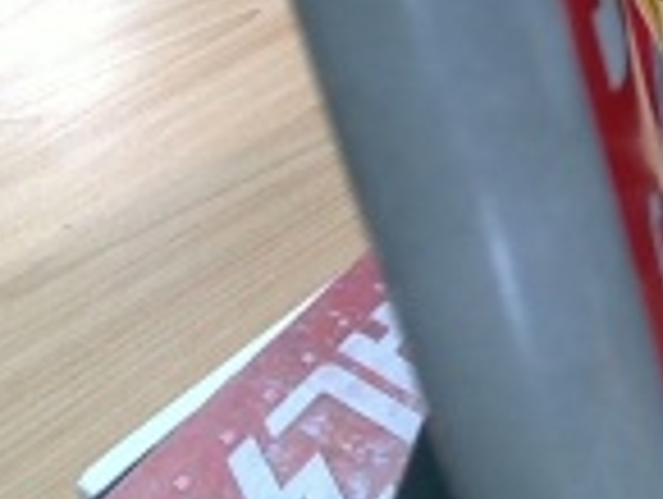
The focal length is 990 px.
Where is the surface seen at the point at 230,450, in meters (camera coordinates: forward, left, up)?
(0.219, 0.019, -0.042)

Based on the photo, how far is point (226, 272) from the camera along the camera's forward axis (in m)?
0.296

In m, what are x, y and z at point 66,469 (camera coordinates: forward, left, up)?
(0.254, 0.060, -0.051)

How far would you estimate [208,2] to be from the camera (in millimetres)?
387

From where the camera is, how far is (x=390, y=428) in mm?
221

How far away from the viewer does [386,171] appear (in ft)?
0.150

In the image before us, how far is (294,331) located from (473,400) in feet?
0.635

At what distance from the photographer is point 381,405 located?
0.739 ft

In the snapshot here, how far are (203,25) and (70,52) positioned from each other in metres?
0.046

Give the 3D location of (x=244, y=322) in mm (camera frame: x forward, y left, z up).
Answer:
(284, 22, -20)

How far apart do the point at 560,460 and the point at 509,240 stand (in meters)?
0.011

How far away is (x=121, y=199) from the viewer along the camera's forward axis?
12.42 inches

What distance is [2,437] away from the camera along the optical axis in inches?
10.23

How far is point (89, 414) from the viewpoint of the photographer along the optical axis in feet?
0.866

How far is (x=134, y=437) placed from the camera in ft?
0.816
